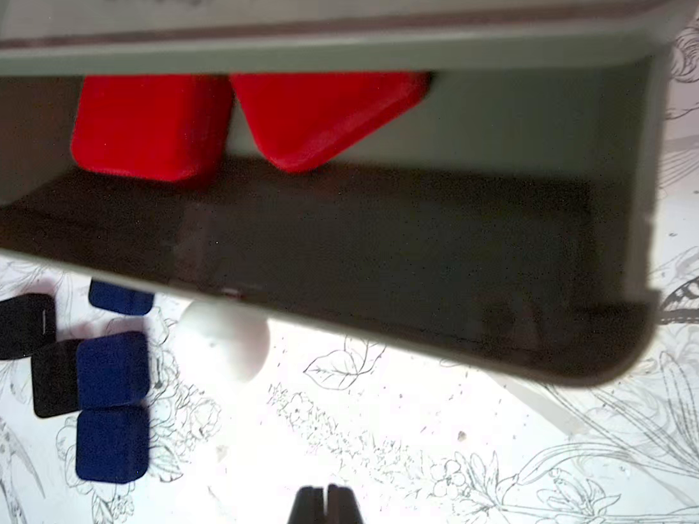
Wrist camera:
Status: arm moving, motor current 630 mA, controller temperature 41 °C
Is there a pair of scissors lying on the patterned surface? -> No, there are no scissors in view.
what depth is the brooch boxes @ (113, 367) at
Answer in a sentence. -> The brooch boxes @ (113, 367) sits about 13 inches away.
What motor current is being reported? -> 630 mA
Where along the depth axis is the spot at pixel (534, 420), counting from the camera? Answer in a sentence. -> It's about 10 inches away.
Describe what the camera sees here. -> A large greyish container with two red, rounded block-like items inside fills the upper part of the view. Below it is a white surface printed with line drawings of flowers and leaves, with a group of dark blue and black blocks at the left and a pale round object near the container's edge. Dark gripper tips show at the bottom.
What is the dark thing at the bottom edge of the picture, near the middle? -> The tips of the gripper
